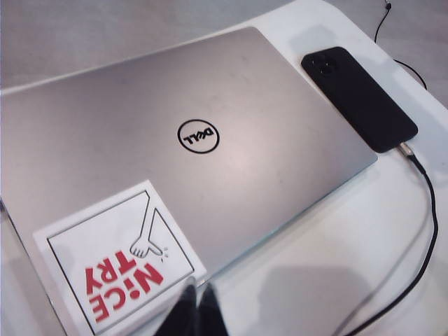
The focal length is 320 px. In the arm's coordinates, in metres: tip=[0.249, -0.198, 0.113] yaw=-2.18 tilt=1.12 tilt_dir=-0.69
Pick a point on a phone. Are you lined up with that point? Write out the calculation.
Phone: at (357, 98)
Where the gripper would land, going straight down: below the image
Gap right in the image ≈ 0.193 m
Gap up in the image ≈ 0.282 m
Image right, in the arm's axes = (cos(yaw), sin(yaw)) = (cos(-2.18), sin(-2.18)) = (-0.572, -0.820)
Image up, in the arm's axes = (-sin(yaw), cos(yaw)) = (0.820, -0.572)
Move = gap right · image right + gap up · image up = 0.193 · (-0.572, -0.820) + 0.282 · (0.820, -0.572) = (0.121, -0.320) m
Goal = tip + move = (0.249, -0.198) + (0.121, -0.320) = (0.370, -0.518) m
Distance to move = √(0.121² + (-0.320)²) = 0.342 m
Lined up (within 0.02 m)? 0.342 ≥ 0.02, so no
